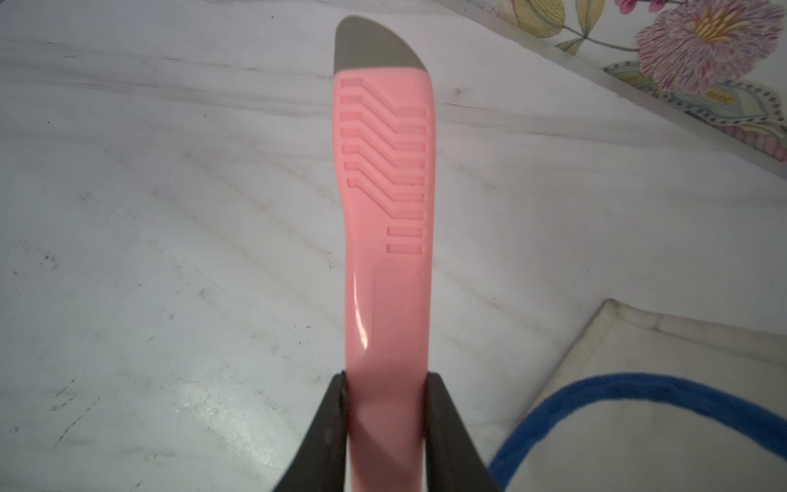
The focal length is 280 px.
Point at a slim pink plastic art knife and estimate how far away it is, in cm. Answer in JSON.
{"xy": [383, 101], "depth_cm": 8.1}
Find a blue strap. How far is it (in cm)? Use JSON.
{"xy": [534, 426], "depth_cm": 21.3}
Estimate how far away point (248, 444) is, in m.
0.218
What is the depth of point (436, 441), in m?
0.067
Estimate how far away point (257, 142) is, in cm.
26.4
